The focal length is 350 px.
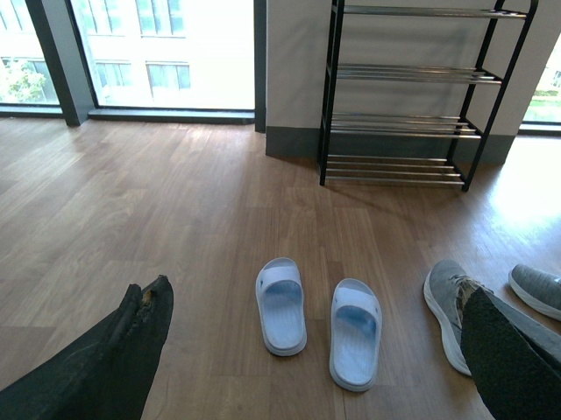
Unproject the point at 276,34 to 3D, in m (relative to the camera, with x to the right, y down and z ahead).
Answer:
(-0.011, -0.593, 1.145)

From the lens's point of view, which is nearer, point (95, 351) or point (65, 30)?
point (95, 351)

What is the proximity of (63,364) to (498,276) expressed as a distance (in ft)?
3.066

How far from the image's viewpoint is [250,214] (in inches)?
40.10

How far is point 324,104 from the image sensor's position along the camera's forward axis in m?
1.196

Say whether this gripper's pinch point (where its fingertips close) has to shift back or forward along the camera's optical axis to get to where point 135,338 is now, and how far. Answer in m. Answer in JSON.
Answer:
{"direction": "back", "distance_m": 0.024}

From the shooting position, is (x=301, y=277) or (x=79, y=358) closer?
(x=79, y=358)

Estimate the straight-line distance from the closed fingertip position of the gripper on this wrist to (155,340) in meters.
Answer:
0.044

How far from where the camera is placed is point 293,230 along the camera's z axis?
95.4cm

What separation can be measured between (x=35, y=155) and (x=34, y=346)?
3.365 feet

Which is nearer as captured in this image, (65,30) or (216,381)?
(216,381)

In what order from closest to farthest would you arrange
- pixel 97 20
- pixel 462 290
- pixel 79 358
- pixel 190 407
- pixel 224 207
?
pixel 79 358
pixel 462 290
pixel 190 407
pixel 224 207
pixel 97 20

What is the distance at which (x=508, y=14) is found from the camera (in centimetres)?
90.1

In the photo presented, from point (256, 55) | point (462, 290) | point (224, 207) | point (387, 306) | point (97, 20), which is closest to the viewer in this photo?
point (462, 290)

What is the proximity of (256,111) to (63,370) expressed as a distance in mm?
1548

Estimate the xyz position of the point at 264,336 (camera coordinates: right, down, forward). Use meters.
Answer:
(-0.030, 0.230, 0.658)

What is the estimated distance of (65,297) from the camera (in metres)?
0.746

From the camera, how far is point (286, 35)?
3.750 ft

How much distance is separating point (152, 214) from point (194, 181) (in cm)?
22.2

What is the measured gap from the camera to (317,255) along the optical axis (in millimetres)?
870

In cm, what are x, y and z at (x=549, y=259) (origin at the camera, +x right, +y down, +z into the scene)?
(66.8, 11.2, 86.0)

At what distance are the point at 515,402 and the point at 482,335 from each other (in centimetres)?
1.5

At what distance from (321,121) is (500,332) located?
127.5 centimetres

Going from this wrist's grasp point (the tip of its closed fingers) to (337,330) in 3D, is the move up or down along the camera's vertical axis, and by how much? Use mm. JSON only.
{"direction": "down", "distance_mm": 198}

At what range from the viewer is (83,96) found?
169.3 cm

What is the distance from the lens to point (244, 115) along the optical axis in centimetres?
169.2

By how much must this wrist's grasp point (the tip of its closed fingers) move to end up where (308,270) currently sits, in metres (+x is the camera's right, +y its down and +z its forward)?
(0.059, 0.111, 0.722)
